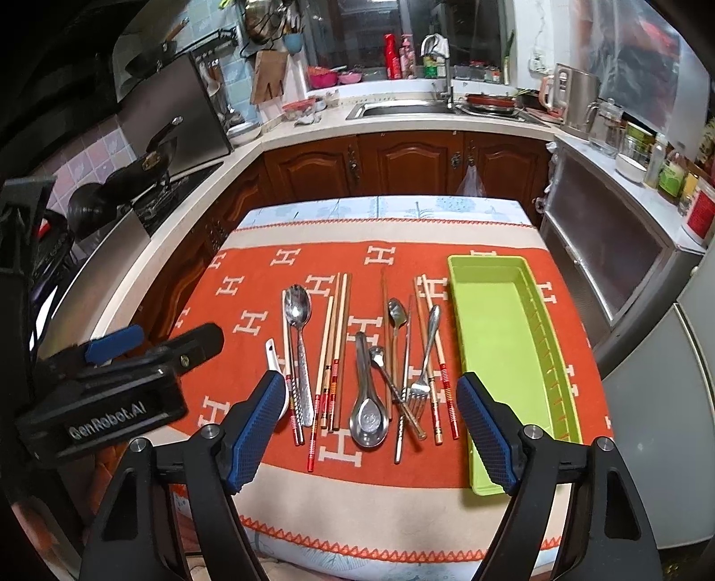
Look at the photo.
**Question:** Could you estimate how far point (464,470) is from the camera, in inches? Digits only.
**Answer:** 9.2

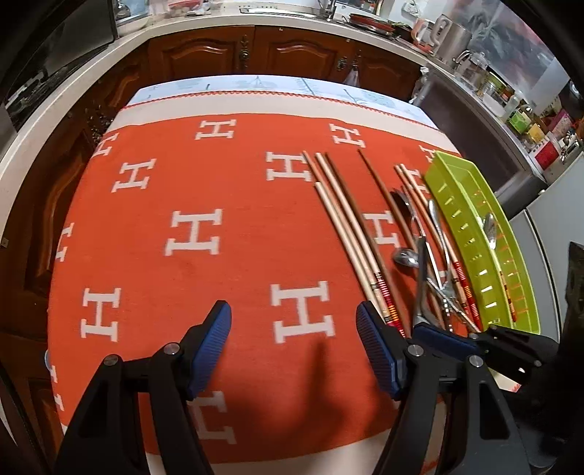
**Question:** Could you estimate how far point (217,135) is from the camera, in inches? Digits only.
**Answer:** 9.4

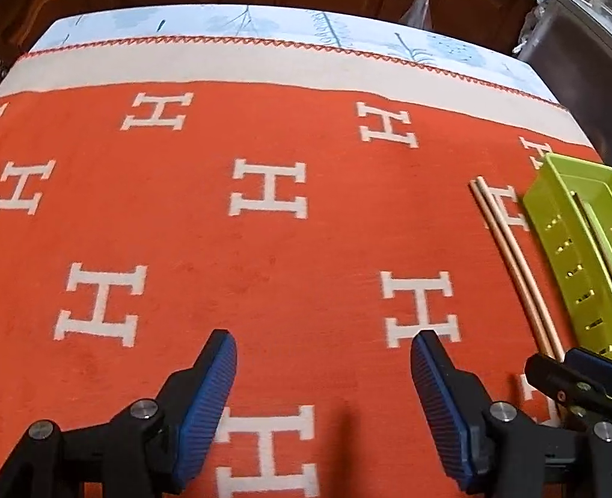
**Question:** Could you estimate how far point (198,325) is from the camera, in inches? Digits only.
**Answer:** 7.0

